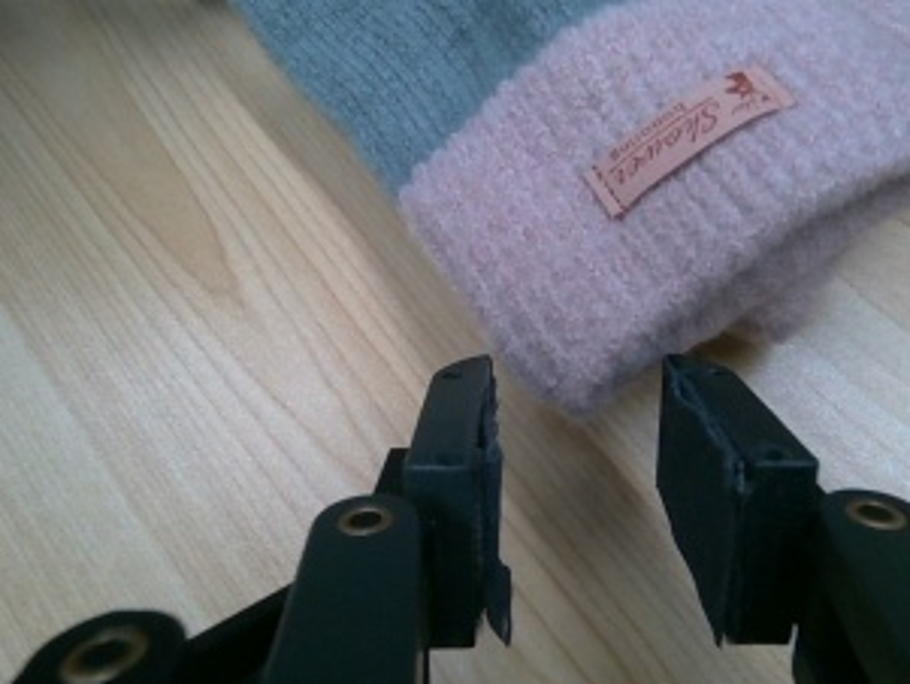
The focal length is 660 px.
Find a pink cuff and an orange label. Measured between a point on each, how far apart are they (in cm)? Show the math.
Pink cuff: at (727, 195), depth ≈ 9.9 cm
Orange label: at (693, 137), depth ≈ 10.2 cm
Offset in the image plane ≈ 1.0 cm
Depth offset = 10.2 − 9.9 = 0.3 cm
Total distance = √(offset in the image plane² + depth offset²) = √(1.0² + 0.3²) = 1.0 cm
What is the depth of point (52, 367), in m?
0.13
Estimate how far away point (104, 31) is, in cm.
15.7
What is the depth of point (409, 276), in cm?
13.4
